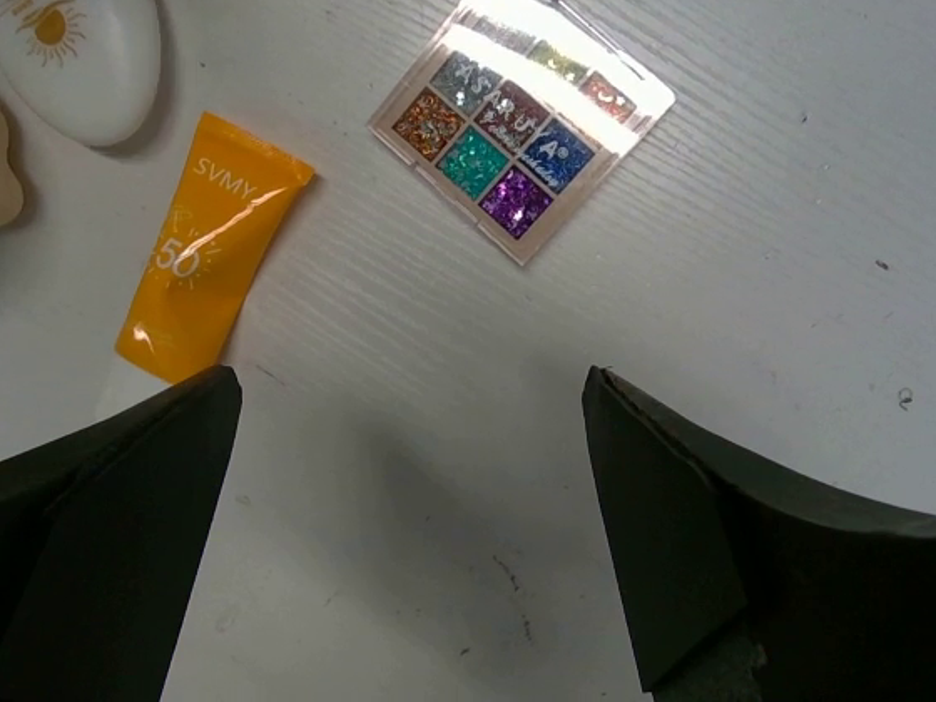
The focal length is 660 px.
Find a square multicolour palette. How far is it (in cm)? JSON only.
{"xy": [522, 104], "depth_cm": 21.2}
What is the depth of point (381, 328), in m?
0.232
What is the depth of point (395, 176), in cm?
22.4
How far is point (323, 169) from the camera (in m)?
0.228
